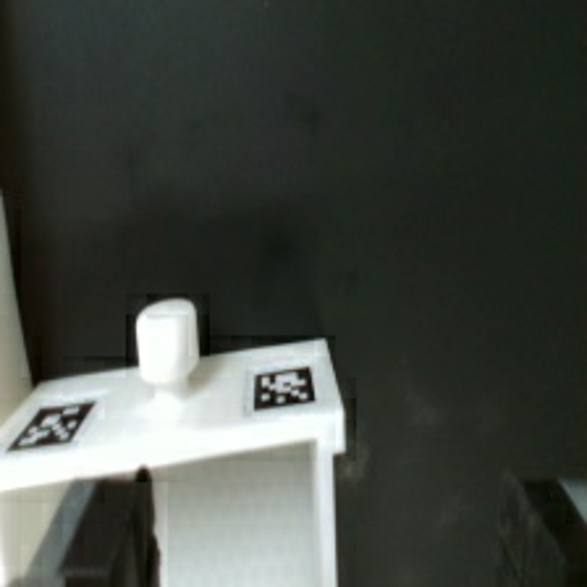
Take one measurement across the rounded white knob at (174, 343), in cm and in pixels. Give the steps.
Physical size ≈ 1.9 cm
Opposite edges: (137, 343), (197, 343)
Size in pixels = 197 − 137 = 60 px
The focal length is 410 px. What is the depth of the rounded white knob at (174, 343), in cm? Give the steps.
Depth = focal length × physical size / size in pixels = 410 × 1.9 / 60 = 13.0 cm
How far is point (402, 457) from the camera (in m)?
0.179
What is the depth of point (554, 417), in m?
0.182
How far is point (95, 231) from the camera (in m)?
0.155
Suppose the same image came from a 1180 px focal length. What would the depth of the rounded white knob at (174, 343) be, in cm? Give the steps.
Depth = focal length × physical size / size in pixels = 1180 × 1.9 / 60 = 37.4 cm
